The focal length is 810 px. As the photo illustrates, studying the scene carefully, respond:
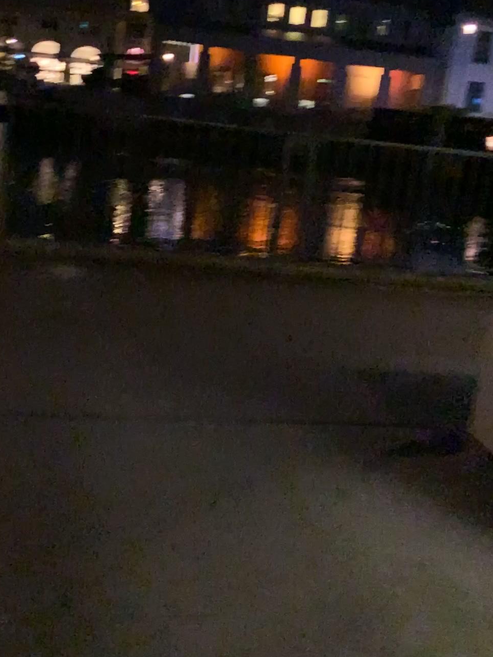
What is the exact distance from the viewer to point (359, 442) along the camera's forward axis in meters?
3.38

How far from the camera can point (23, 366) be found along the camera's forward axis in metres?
3.76

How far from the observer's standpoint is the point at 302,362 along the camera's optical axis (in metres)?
4.29

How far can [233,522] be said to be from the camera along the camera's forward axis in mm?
2632

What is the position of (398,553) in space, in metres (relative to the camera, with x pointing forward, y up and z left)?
(2.55, -0.69, -0.47)

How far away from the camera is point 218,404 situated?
3595mm

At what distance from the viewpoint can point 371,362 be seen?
14.5ft

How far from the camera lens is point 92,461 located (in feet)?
9.64

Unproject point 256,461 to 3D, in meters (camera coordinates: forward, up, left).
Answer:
(3.09, -0.50, -0.04)

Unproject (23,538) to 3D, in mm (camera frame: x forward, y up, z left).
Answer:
(2453, -623, 665)

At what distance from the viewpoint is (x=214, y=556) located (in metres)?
2.43

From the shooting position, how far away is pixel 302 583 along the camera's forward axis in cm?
234
